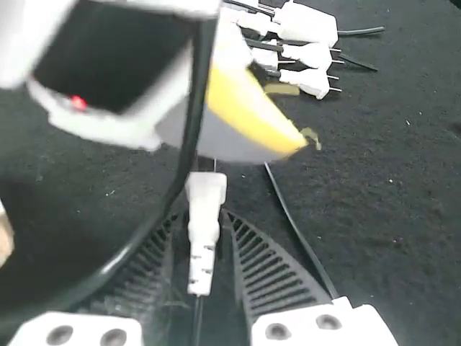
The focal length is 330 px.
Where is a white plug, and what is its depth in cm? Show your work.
Location: (311, 81)
Endpoints: (310, 69), (310, 94)
Size in the image = 94 - 69 = 25 px
True size ≈ 1.9 cm
Distance from the camera = focal length × true size / size in the image = 330 × 1.9 / 25 = 25.1 cm
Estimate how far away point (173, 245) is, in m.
0.107
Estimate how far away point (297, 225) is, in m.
0.200
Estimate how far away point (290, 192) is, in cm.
21.0
